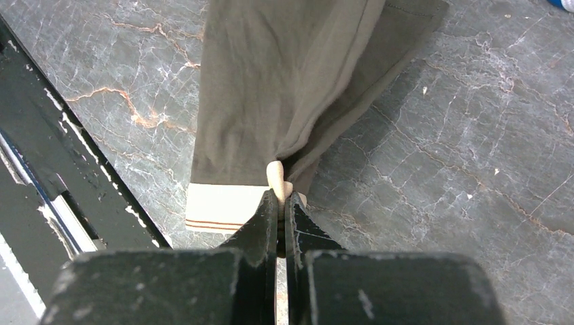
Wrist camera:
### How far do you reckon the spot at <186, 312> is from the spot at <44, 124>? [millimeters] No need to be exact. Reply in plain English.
As the crow flies, the spot at <186, 312> to the spot at <44, 124> is 326mm.

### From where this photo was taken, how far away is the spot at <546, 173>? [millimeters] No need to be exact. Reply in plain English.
Looking through the camera, the spot at <546, 173> is about 191mm away.

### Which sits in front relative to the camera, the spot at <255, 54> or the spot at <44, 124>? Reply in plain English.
In the depth comparison of the spot at <255, 54> and the spot at <44, 124>, the closer one is the spot at <255, 54>.

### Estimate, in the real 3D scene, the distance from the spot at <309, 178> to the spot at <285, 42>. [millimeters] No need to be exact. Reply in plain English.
A straight line from the spot at <309, 178> to the spot at <285, 42> would be 99mm long.

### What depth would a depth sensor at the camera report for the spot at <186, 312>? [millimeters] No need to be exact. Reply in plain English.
From where the picture was taken, the spot at <186, 312> is about 30mm away.

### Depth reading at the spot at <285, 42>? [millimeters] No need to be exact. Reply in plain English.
The spot at <285, 42> has a depth from the camera of 212mm.

